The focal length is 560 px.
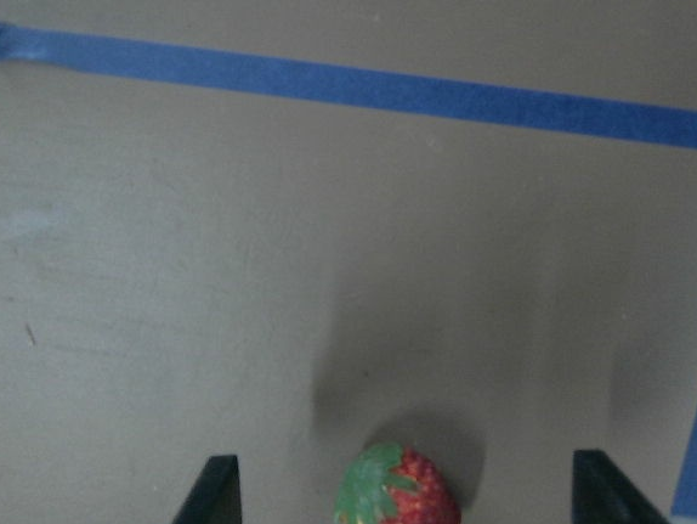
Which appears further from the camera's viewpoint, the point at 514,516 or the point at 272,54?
the point at 514,516

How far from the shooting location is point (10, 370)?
17.3cm

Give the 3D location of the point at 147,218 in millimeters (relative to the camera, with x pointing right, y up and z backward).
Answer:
(-57, 13, -163)

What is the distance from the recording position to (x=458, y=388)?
16.8cm

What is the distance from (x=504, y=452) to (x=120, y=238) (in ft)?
0.430

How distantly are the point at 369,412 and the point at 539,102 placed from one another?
0.101m

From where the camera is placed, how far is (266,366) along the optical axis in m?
0.169

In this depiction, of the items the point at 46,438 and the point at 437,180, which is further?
the point at 46,438

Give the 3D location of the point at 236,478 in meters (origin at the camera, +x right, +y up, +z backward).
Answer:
(-0.028, -0.054, -0.142)

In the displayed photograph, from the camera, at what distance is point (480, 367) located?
0.546ft

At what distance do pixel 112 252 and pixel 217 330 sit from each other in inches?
1.49

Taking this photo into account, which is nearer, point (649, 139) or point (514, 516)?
point (649, 139)

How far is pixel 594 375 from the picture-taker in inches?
6.51

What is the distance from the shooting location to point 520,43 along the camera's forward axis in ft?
0.489

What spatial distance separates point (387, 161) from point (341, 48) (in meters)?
0.032

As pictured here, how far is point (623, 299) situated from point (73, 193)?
16.0cm

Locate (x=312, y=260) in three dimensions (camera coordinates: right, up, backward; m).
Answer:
(-0.010, 0.000, -0.163)

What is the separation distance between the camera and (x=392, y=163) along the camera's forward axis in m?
0.157

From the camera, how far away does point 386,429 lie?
172 mm

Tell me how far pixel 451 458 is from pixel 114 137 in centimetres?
13.6

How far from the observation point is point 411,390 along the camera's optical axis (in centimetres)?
16.9
